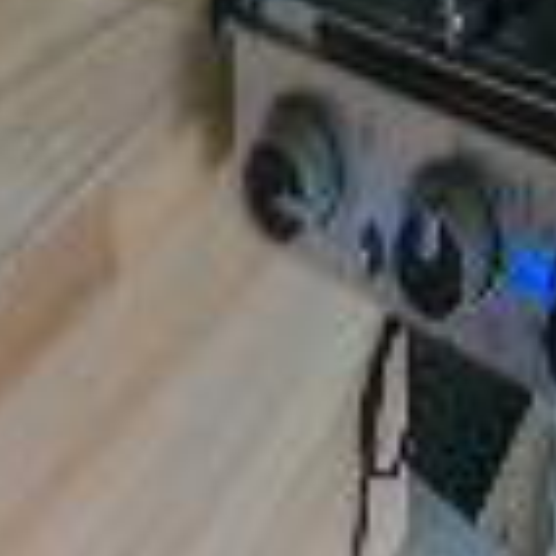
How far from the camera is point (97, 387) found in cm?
39.1

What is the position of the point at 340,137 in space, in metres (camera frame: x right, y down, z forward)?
(0.024, -0.041, 0.375)

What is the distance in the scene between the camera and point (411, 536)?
86.9 cm

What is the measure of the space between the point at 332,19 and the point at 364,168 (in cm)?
4.4

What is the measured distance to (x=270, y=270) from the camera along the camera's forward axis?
1.635 feet

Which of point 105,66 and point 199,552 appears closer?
point 105,66

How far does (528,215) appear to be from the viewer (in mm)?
345

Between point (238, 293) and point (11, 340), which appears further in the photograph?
point (238, 293)

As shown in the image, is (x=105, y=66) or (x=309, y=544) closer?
(x=105, y=66)

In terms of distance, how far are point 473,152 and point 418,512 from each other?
0.575m

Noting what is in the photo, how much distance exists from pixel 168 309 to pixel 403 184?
11.7cm

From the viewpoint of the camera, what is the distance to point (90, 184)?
360mm

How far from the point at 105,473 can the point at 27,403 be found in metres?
0.062

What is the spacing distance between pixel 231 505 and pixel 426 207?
0.713ft

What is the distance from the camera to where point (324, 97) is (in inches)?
14.72

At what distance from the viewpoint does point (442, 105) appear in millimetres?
356

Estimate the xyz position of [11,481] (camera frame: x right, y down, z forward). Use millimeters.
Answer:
(-96, 55, 358)

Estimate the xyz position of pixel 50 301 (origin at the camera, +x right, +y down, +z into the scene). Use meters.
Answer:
(-0.082, 0.006, 0.355)

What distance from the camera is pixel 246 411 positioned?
0.510m

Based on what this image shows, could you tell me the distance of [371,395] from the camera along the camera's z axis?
2.184 ft

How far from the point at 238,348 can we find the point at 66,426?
126mm
